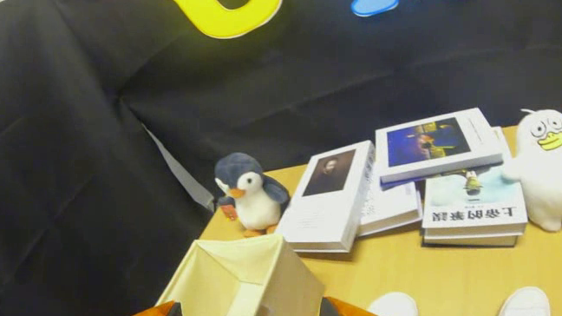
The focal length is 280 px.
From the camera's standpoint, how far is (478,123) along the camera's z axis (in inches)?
17.99

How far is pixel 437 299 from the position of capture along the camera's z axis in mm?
332

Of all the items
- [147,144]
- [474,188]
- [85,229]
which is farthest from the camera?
[147,144]

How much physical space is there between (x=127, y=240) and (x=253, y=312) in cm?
92.7

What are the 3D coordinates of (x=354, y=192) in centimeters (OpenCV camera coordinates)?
(13.7, 7.0, 51.3)

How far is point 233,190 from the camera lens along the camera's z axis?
593mm

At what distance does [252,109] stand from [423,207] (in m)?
0.642

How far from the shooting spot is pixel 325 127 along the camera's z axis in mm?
858

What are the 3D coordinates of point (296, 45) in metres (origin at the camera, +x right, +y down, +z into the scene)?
(0.048, -0.350, 0.719)

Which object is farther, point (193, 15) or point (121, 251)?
point (121, 251)

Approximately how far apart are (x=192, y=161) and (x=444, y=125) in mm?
1000

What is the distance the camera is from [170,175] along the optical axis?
1.237 meters

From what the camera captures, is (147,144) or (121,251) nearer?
(121,251)

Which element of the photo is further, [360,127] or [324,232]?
[360,127]

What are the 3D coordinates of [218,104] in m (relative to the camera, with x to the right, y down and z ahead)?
(-0.211, -0.214, 0.949)

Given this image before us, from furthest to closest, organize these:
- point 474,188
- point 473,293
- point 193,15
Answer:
point 193,15
point 474,188
point 473,293

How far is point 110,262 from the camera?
89.8cm

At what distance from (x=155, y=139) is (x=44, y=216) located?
64.6 centimetres

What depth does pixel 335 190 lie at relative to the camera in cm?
55.6

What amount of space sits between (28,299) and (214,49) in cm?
116.9

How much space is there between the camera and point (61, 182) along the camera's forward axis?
2.734 feet

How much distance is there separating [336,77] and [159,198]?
0.925 m

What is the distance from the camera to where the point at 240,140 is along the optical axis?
102.0 centimetres
